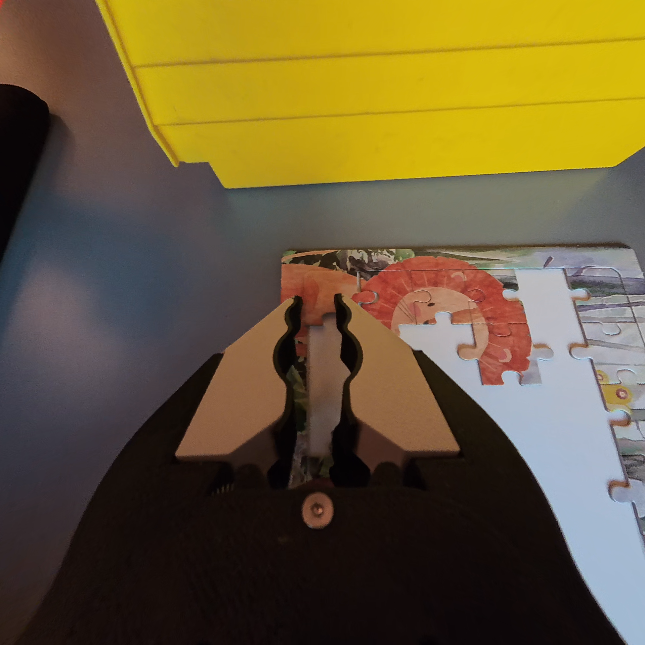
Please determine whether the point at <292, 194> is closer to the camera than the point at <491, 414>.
No.
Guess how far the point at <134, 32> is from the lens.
9.3 cm.
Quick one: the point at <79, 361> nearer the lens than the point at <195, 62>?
No.
